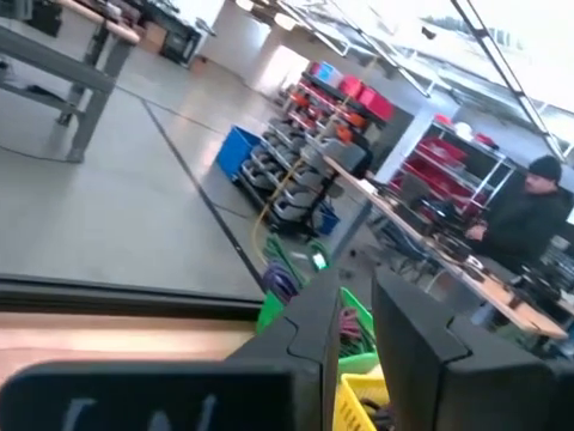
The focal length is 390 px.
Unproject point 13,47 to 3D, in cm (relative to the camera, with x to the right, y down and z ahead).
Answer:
(-133.7, -82.7, 202.9)

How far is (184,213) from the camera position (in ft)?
8.832

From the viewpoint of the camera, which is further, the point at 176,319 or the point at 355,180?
the point at 355,180

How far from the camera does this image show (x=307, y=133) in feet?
10.780

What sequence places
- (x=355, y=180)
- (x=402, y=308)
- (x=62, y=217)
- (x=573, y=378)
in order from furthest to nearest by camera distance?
(x=355, y=180) → (x=62, y=217) → (x=402, y=308) → (x=573, y=378)

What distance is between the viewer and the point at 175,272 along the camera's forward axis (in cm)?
201.7

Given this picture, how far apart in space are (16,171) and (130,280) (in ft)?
2.839

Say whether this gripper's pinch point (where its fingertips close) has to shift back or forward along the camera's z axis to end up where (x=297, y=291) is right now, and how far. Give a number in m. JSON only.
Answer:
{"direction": "forward", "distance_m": 0.296}

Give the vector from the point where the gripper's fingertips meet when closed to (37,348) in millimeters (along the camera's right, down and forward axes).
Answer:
(-193, 73, 175)

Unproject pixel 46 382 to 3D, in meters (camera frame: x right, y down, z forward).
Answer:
(-0.022, 0.015, 0.037)

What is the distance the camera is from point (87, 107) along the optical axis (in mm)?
2430

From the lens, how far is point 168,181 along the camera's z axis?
9.944 ft

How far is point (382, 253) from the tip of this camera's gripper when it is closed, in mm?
3671

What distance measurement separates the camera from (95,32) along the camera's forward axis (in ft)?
7.502

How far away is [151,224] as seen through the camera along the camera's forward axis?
232.0 centimetres

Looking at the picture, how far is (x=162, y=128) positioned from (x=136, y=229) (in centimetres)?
199.9

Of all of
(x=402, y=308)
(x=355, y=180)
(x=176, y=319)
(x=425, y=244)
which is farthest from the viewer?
(x=355, y=180)

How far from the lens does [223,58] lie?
5112 mm

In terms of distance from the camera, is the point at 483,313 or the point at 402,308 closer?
the point at 402,308

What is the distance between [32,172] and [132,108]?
208.4 cm

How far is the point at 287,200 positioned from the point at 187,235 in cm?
105.8

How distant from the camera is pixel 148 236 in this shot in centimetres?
218.5

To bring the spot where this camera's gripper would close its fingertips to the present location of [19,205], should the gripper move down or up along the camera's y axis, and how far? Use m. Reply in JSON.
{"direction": "up", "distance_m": 0.065}

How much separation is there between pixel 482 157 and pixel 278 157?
2.853 m

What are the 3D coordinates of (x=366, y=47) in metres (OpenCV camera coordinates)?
(1.006, -2.117, 4.813)

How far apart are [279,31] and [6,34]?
3.521 meters

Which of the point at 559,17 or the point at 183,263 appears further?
the point at 559,17
